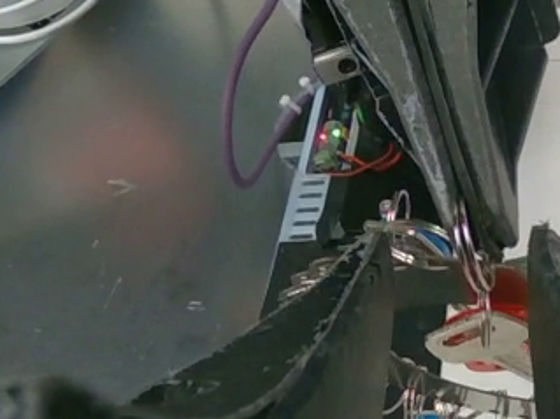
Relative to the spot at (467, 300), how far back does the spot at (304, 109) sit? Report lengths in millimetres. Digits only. 437
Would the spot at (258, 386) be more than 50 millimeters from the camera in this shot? Yes
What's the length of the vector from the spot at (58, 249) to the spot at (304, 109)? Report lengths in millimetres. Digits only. 212
